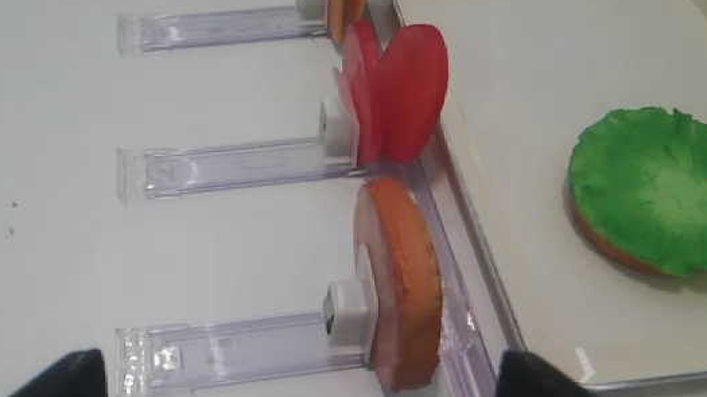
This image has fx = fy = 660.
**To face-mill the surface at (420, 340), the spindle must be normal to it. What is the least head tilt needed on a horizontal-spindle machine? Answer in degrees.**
22

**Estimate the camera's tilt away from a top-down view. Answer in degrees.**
38

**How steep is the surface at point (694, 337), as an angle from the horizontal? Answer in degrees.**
2

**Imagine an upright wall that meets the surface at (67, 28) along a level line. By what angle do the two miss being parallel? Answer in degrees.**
90

